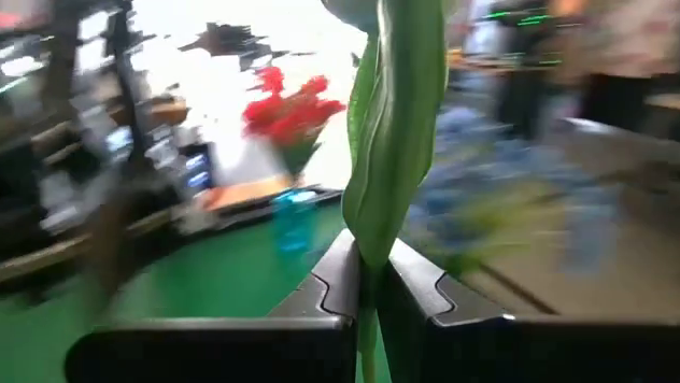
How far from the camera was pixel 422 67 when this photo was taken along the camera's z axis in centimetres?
7.0

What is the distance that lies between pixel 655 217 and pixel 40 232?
333.5cm

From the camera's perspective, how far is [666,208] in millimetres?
2609

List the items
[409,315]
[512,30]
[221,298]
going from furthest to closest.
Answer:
[512,30] > [221,298] > [409,315]

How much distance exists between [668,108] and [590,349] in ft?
9.884

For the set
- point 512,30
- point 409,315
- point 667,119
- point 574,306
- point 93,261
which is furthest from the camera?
point 512,30

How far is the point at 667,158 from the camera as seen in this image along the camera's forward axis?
2.232m

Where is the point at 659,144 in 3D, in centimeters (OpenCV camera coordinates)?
(213.7, -31.3, 231.8)

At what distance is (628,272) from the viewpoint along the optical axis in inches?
76.13

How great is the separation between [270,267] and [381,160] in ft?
1.767

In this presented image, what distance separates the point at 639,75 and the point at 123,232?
17.138ft

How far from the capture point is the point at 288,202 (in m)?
0.600

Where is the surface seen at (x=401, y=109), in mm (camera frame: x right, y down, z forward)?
(13, -17, 74)

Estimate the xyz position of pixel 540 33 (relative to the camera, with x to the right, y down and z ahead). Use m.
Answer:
(1.974, -1.551, 3.392)

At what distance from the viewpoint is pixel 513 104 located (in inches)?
125.32

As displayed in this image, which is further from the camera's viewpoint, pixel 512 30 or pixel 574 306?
pixel 512 30

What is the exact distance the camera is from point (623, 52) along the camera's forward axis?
12.719ft

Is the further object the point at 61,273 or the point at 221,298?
the point at 221,298

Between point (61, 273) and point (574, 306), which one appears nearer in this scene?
point (61, 273)

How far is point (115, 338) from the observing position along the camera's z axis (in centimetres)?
3.4

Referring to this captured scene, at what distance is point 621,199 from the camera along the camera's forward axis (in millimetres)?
2717

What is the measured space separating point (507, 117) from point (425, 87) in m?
3.568

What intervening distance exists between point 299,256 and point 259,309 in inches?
5.29
